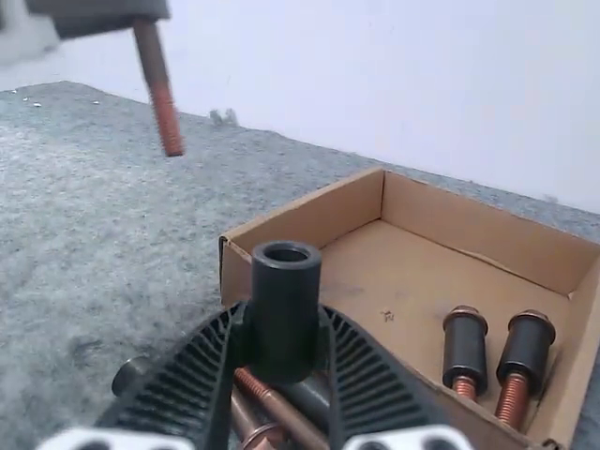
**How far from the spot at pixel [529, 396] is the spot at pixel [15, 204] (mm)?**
343 mm

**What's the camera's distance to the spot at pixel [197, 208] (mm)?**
321 mm

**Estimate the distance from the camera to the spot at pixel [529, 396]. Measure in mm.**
180 mm

